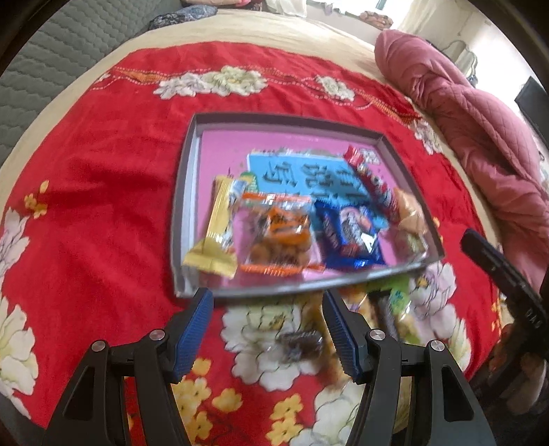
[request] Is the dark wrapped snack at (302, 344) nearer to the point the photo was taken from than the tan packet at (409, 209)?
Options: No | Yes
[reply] Yes
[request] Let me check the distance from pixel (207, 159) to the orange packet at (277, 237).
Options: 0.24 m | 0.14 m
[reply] 0.14 m
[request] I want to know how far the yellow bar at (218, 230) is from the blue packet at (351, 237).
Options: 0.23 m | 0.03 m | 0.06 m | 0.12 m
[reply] 0.12 m
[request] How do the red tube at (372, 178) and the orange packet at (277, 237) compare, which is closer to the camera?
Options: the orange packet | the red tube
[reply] the orange packet
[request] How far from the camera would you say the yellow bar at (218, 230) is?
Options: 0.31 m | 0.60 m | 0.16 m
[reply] 0.16 m
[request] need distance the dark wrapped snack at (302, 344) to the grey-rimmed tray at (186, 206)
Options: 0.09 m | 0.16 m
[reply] 0.16 m
